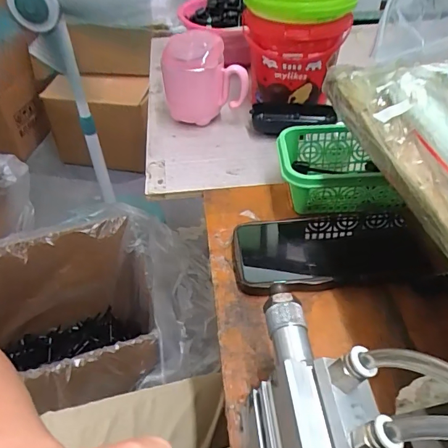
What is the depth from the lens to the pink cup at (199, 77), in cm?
54.2
